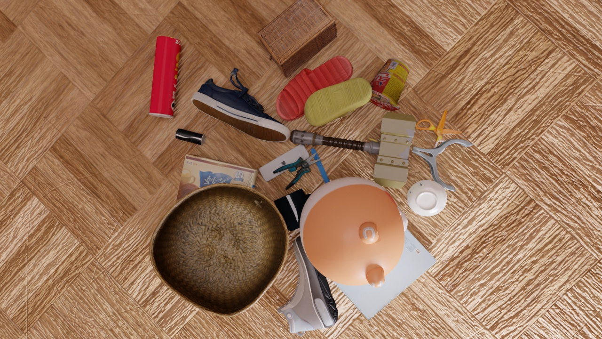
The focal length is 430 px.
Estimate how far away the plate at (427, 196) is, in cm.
115.5
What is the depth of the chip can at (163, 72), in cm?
123.2
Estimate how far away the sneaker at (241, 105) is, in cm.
120.0
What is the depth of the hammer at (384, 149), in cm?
116.4
